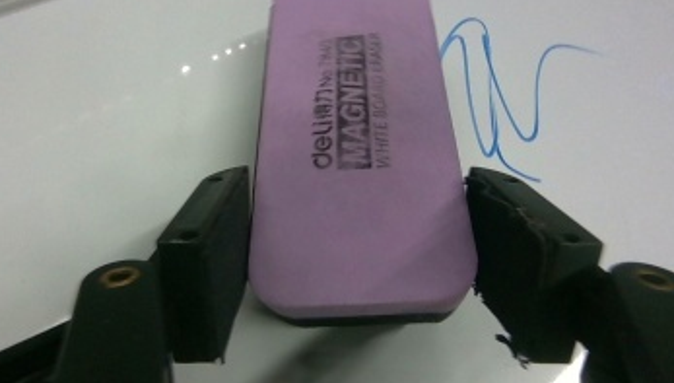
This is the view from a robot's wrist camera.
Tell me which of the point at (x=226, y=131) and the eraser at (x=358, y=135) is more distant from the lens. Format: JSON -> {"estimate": "point at (x=226, y=131)"}
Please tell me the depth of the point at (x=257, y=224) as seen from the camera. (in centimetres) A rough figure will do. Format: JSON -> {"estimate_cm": 9}
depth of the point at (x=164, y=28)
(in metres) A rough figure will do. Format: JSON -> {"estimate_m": 0.16}
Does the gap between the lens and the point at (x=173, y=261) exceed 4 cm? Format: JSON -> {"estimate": true}
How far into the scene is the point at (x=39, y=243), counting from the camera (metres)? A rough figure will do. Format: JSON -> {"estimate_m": 0.12}
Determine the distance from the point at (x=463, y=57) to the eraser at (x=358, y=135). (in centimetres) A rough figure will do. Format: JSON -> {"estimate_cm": 10}
